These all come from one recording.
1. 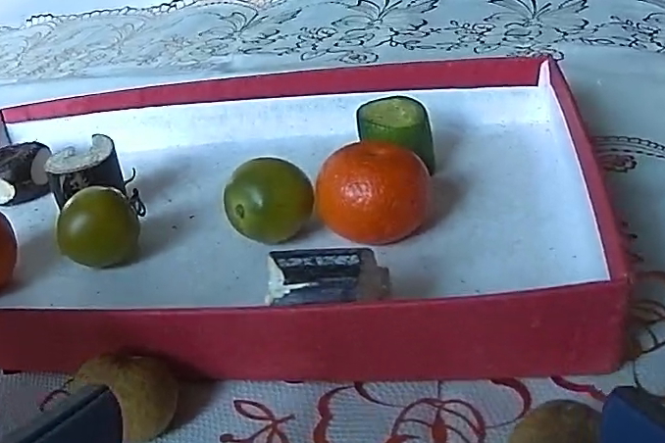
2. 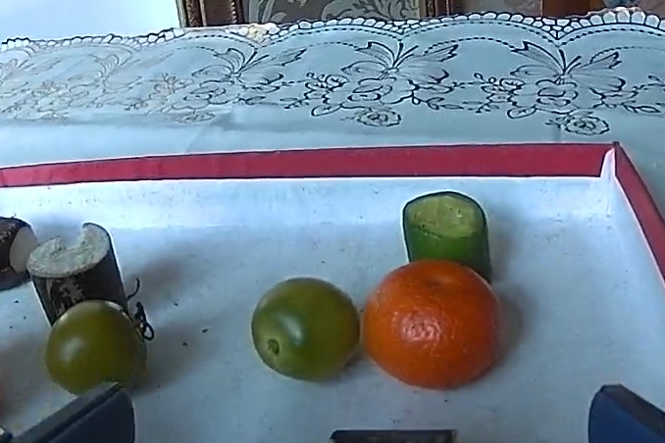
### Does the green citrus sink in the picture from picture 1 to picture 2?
yes

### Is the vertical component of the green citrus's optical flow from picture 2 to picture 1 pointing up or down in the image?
up

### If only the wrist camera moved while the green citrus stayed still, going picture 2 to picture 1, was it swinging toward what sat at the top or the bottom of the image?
the bottom

